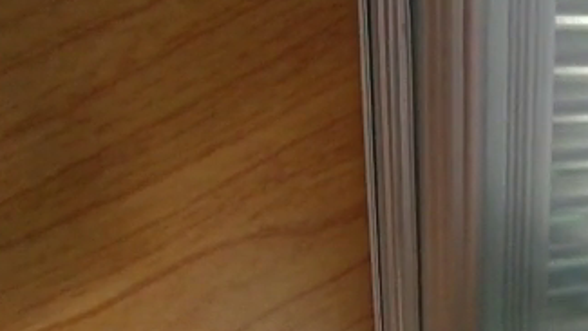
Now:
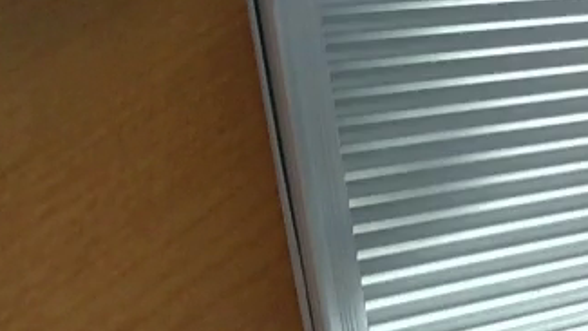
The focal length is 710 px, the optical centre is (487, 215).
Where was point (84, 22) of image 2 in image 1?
out of view
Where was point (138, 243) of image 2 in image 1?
out of view
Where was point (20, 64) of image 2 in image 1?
out of view
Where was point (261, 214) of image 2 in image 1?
out of view
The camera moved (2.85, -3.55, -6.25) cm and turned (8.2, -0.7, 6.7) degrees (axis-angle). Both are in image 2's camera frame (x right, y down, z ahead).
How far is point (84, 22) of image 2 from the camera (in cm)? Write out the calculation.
Match in image 1: out of view, so can't triangulate
Depth: about 16.6 cm
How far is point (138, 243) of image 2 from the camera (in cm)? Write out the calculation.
Match in image 1: out of view, so can't triangulate
Depth: about 17.4 cm
